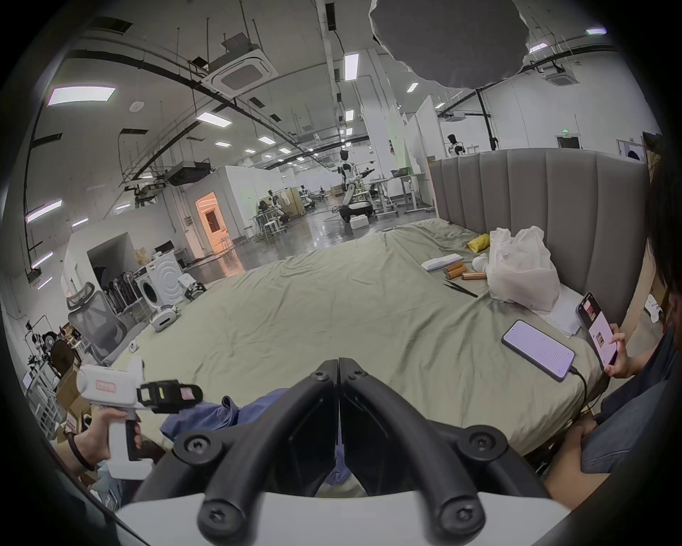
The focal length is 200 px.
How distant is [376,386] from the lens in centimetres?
7.4

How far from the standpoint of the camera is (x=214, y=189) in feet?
19.650

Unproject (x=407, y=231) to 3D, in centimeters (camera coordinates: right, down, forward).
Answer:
(35.9, -22.4, 103.8)

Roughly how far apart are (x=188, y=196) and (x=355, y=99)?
7.079 m

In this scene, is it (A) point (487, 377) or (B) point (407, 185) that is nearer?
(A) point (487, 377)

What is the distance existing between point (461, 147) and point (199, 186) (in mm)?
8468

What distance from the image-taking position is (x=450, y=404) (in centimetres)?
25.0

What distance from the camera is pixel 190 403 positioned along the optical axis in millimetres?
232

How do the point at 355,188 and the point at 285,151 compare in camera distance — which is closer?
the point at 355,188

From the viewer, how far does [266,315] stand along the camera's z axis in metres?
0.673

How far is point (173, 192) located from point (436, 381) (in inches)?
347.99

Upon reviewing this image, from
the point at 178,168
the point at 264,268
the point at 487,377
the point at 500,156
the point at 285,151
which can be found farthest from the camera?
the point at 285,151

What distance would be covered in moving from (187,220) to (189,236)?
656 millimetres

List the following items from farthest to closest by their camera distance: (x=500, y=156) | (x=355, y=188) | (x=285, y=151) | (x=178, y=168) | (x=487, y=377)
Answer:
1. (x=285, y=151)
2. (x=178, y=168)
3. (x=355, y=188)
4. (x=500, y=156)
5. (x=487, y=377)

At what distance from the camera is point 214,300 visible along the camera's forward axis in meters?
0.958

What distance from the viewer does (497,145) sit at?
0.928m

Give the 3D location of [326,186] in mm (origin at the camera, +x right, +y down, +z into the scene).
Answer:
(-514, -3116, 6794)

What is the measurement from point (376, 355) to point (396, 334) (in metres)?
0.073

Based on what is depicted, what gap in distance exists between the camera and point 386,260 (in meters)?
0.801

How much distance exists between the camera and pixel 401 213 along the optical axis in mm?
3857

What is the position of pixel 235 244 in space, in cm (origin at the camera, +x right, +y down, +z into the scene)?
(-382.8, -106.9, 663.7)

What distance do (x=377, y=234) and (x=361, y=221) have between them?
2521mm

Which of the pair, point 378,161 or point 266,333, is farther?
point 378,161
